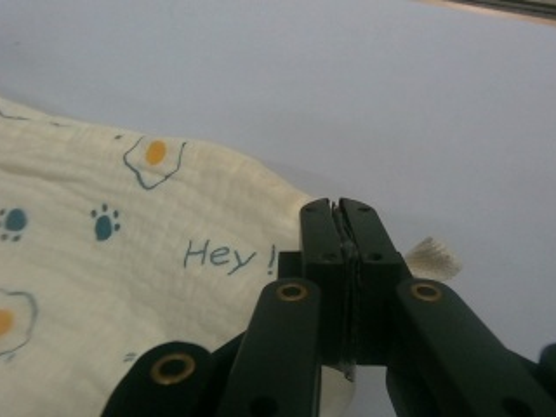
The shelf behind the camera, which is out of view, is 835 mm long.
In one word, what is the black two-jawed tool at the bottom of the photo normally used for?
Grasping

Which one is deeper in the image, the spot at pixel (245,75) or the cloth near (91,252)?
The spot at pixel (245,75).

So how far is the spot at pixel (0,178) from the cloth near (91,252)?
Roughly 6.8 cm.

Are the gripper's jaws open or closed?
Closed, or nearly so

Estimate the camera's range to the spot at pixel (0,178).
Roughly 19.5 cm.

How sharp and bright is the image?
Slightly soft and dim

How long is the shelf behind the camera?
835 mm

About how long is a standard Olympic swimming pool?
50 metres

i need the depth for the spot at pixel (119,191)
Roughly 18.2 cm.

